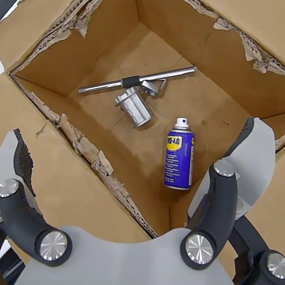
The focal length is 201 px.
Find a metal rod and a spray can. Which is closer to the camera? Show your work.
Metal rod: at (136, 79), depth ≈ 37.5 cm
Spray can: at (179, 160), depth ≈ 31.3 cm
Depths: 31.3 < 37.5
Answer: spray can
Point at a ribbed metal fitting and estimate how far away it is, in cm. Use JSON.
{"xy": [135, 107], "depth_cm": 34.4}
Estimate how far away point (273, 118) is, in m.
0.282
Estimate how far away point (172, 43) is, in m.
0.373
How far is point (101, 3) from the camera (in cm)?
27.9
